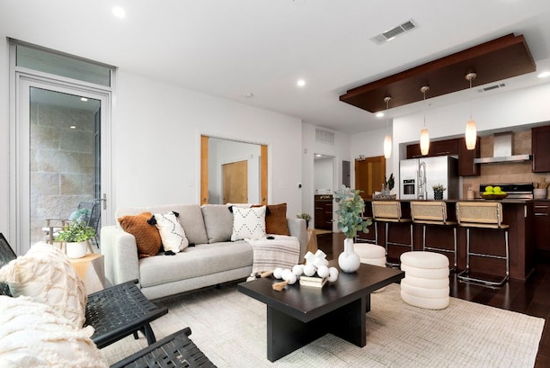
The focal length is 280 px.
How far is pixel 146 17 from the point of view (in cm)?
276

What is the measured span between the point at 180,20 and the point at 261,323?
2969 mm

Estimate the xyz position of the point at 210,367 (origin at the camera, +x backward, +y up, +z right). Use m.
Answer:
(-1.10, -0.73, -0.26)

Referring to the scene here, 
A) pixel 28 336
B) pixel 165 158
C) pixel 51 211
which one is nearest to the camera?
pixel 28 336

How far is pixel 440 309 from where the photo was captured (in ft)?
8.32

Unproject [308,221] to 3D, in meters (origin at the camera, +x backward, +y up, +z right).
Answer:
(-6.25, -0.85, 0.75)

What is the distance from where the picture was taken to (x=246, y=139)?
5.51m

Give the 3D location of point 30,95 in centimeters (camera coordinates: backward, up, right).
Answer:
(-340, 108, -302)

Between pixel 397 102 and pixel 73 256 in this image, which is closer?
pixel 73 256

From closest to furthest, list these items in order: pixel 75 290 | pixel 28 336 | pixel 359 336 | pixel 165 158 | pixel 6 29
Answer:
pixel 28 336, pixel 75 290, pixel 359 336, pixel 6 29, pixel 165 158

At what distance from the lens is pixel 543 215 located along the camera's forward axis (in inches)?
184

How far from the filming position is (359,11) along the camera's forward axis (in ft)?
8.83

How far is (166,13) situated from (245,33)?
2.66 feet

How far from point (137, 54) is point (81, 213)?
7.08ft

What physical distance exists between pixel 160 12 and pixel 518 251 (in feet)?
16.1

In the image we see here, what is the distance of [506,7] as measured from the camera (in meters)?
2.64

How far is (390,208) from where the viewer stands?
433 centimetres

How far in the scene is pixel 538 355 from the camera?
1.84m

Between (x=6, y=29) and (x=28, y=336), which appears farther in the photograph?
(x=6, y=29)

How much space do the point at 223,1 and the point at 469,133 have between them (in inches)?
137

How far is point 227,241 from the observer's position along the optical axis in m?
3.48

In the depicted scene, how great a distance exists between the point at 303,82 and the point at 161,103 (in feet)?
7.46

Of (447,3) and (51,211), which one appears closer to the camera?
(447,3)
